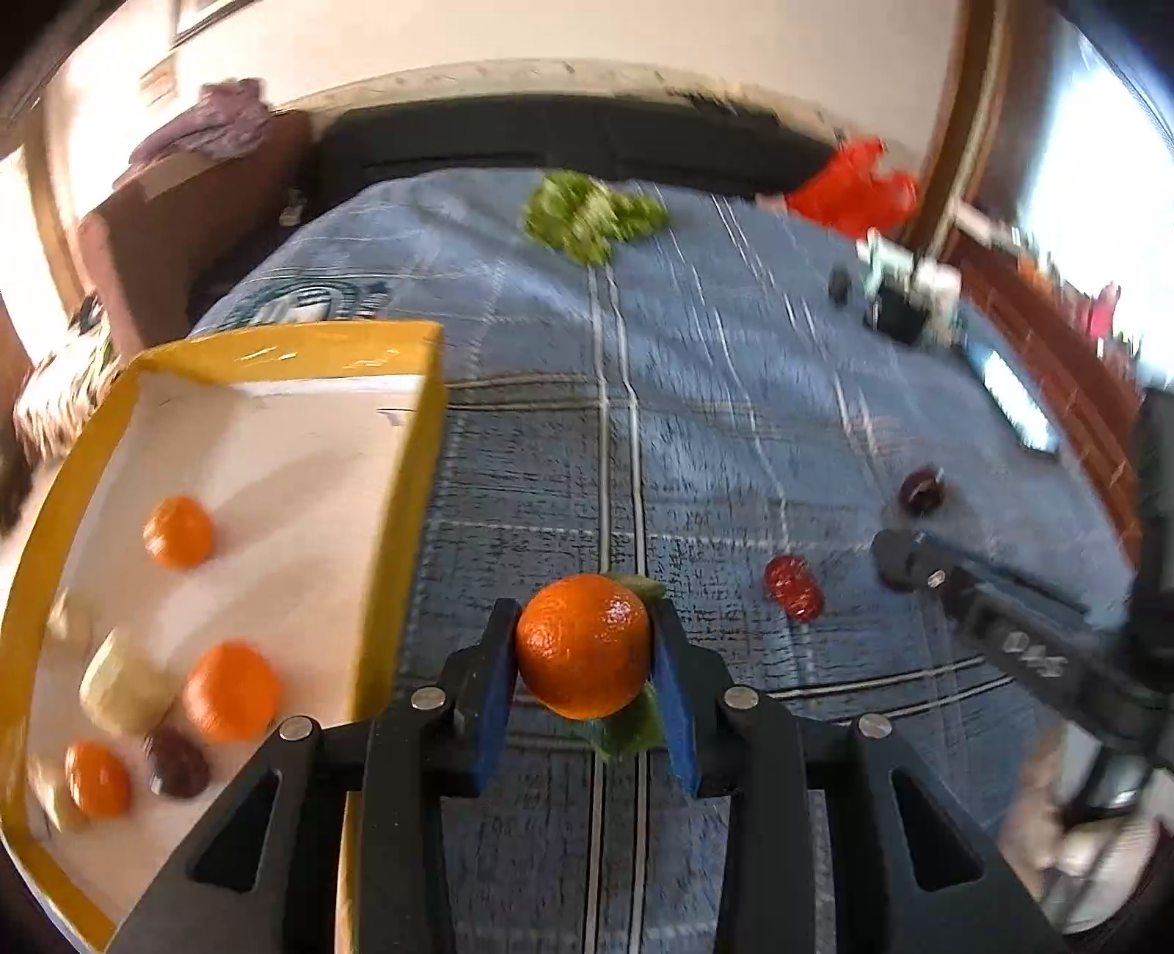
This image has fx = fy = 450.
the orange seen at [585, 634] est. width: 3 centimeters.
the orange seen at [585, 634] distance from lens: 10 centimeters.
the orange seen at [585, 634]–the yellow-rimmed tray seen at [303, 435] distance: 19 centimeters.
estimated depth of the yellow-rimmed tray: 20 centimeters.
